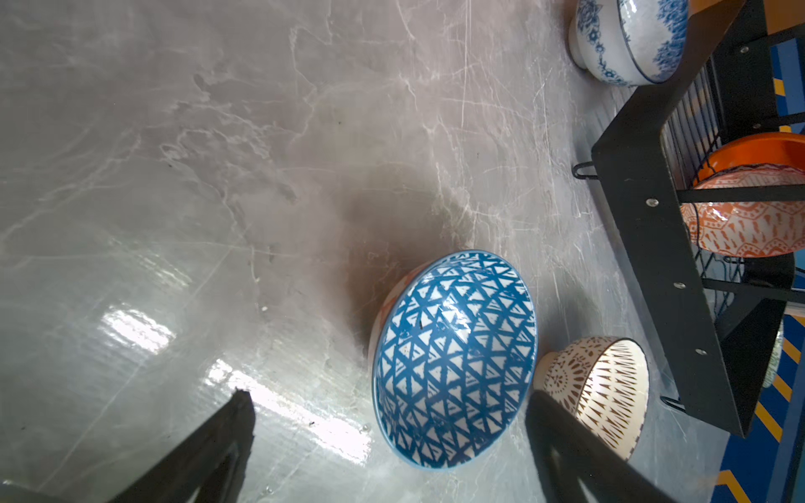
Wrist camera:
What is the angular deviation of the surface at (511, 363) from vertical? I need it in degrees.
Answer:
20
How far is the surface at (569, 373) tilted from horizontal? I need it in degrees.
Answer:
71
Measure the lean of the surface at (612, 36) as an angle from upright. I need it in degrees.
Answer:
15
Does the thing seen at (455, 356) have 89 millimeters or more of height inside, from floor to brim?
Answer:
No
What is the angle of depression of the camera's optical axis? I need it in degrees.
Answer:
61
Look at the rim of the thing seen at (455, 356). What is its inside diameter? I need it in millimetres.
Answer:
108
